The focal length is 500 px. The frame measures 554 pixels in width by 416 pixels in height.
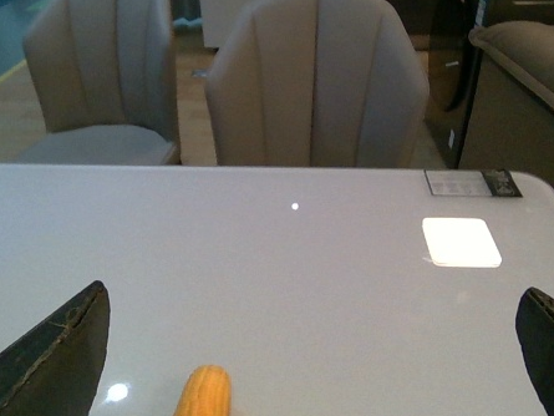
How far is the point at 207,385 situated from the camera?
413 mm

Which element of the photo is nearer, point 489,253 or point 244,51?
point 489,253

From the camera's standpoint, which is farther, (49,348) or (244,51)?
(244,51)

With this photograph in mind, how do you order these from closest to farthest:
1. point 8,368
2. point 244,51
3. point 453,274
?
point 8,368 < point 453,274 < point 244,51

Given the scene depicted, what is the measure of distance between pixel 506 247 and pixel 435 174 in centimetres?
19.2

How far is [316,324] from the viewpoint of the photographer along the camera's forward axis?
540 millimetres

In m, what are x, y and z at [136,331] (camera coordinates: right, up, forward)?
(-0.149, -0.131, 0.526)

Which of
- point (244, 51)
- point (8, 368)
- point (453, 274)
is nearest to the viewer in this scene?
point (8, 368)

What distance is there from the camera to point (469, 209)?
72.0cm

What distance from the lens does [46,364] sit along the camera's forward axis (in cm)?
7.6

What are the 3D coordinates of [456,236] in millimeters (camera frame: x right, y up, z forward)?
(241, -37, 669)

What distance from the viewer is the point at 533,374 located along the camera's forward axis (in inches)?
3.84

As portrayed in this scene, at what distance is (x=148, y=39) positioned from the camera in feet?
3.930

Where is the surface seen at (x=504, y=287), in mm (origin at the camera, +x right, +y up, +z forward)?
(271, -94, 593)

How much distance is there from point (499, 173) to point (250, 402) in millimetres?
569

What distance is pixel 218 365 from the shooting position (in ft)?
1.590

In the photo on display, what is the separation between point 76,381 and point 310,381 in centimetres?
41.7

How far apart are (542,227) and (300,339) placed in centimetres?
39.4

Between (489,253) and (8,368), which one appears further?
(489,253)

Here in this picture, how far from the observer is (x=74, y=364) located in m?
0.084

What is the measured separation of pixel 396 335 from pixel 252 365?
0.157m

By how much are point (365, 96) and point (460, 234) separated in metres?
0.441

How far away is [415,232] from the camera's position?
2.222 feet
